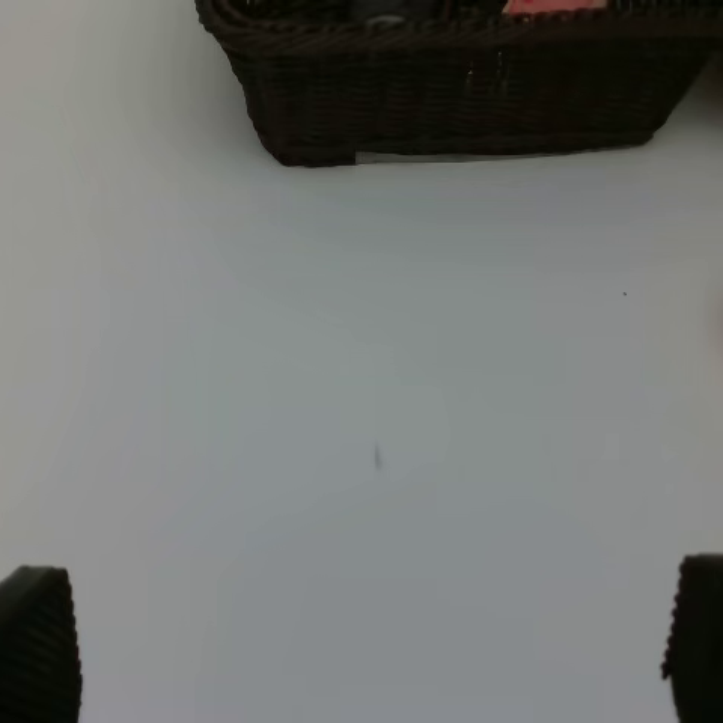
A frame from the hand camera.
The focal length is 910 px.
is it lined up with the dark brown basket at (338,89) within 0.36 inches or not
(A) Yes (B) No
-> B
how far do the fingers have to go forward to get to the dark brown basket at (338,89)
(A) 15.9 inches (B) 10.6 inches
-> A
